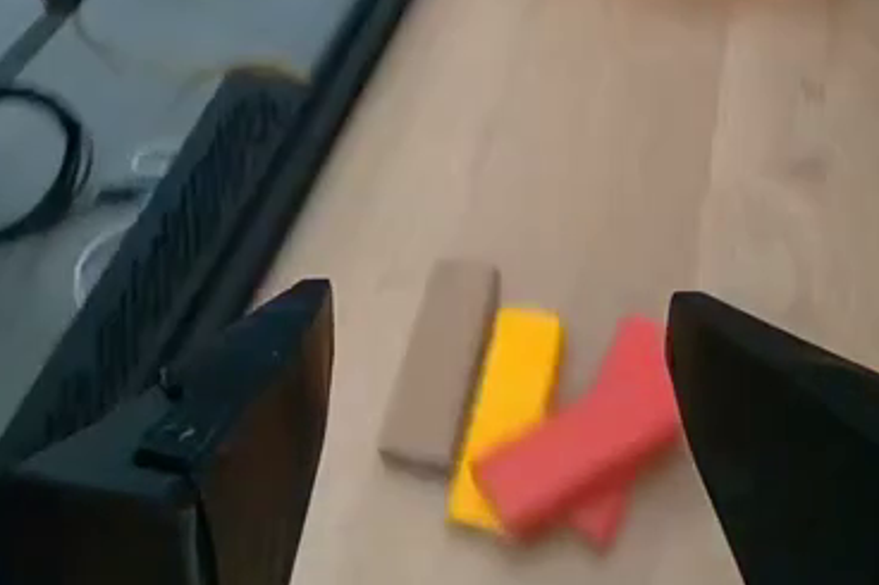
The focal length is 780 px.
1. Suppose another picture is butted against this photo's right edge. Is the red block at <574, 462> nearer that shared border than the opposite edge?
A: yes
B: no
A
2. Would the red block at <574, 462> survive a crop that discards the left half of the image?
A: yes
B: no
A
